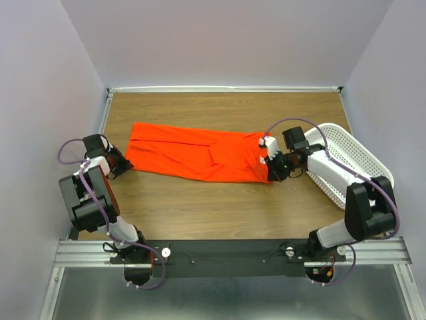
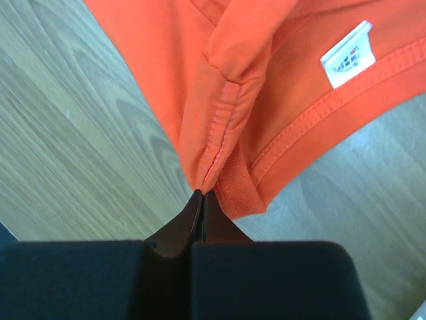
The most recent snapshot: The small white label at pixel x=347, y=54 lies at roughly 14.7 cm from the camera.
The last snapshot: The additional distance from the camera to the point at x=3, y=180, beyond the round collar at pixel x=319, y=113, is 7.8 cm.
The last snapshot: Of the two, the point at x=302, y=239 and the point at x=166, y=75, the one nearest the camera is the point at x=166, y=75.
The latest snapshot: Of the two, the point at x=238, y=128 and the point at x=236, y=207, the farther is the point at x=236, y=207.
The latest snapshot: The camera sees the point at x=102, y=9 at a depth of 16.1 cm.
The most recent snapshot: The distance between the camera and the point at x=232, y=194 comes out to 15.8 cm.
